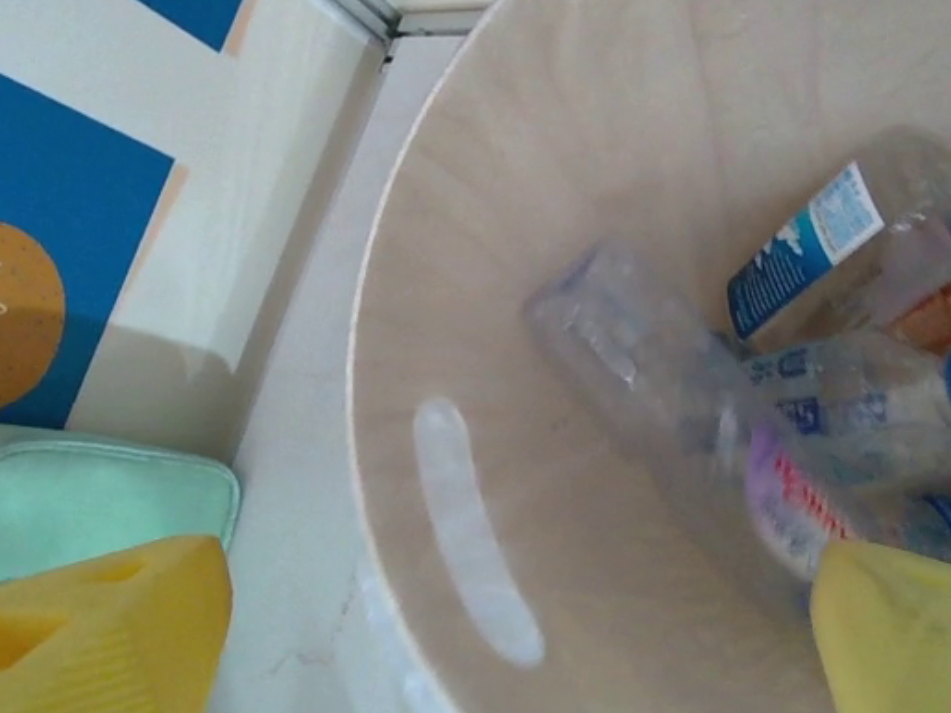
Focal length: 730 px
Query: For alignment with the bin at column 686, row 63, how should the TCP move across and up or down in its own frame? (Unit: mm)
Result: Go 61 mm right and 35 mm up.
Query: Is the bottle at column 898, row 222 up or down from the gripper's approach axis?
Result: Shift down.
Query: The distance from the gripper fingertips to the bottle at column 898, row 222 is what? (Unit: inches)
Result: I estimate 10.5 in.
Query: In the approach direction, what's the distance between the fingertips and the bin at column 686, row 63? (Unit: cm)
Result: Around 21.3 cm to go.
